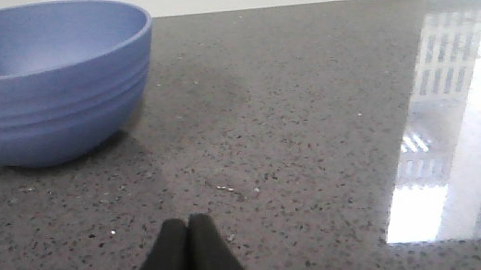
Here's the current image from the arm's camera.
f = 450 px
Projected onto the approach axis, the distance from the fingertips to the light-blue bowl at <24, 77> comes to 3.9 in.
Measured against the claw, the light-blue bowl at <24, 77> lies left.
